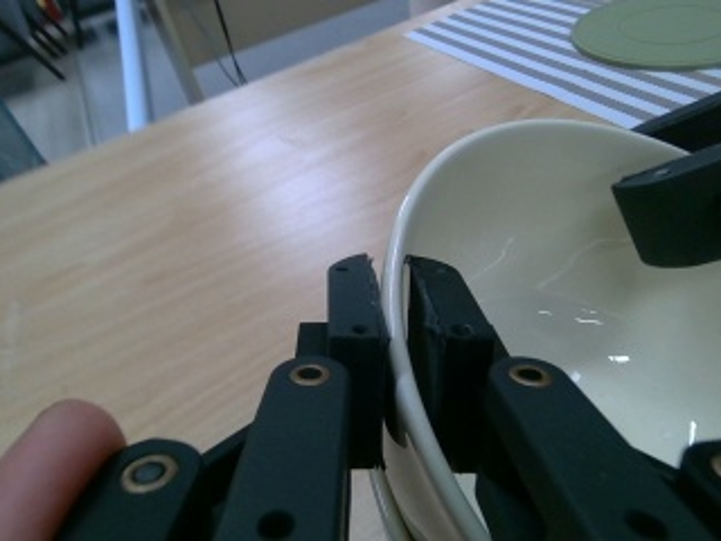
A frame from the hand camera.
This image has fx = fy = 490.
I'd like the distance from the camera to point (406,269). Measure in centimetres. 9.8 cm
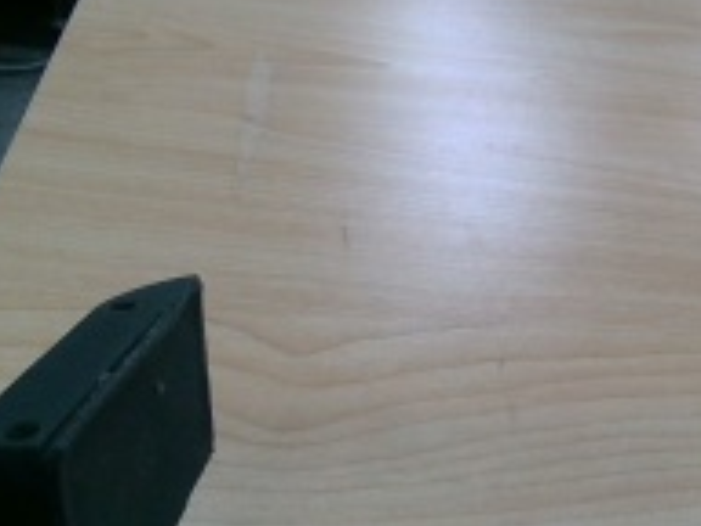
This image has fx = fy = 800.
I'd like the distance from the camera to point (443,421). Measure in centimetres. 20.6 cm
